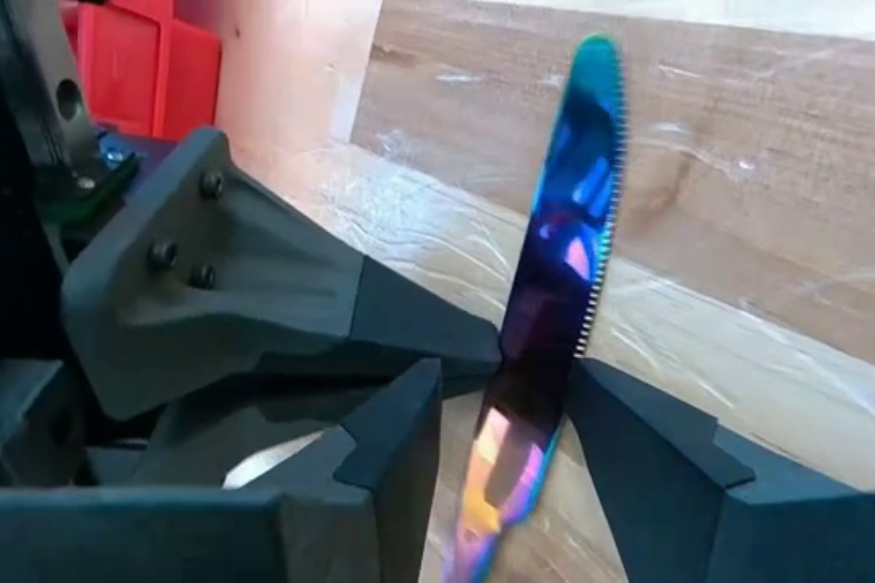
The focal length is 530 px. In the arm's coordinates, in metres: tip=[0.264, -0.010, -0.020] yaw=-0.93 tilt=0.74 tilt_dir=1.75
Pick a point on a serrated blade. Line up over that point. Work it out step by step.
Serrated blade: at (572, 212)
Where the gripper would land: (545, 374)
Error right in the image ≈ 0.006 m
Error up in the image ≈ 0.036 m
Image right, in the arm's axes = (cos(yaw), sin(yaw)) = (cos(-0.93), sin(-0.93)) = (0.598, -0.802)
Image up, in the arm's axes = (-sin(yaw), cos(yaw)) = (0.802, 0.598)
Move = error right × image right + error up × image up = 0.006 × (0.598, -0.802) + 0.036 × (0.802, 0.598) = (0.032, 0.017) m
Target = tip + move = (0.264, -0.010) + (0.032, 0.017) = (0.296, 0.007) m
Distance to move = √(0.032² + 0.017²) = 0.036 m
Lined up before the move (within 0.02 m)? 0.036 ≥ 0.02, so no
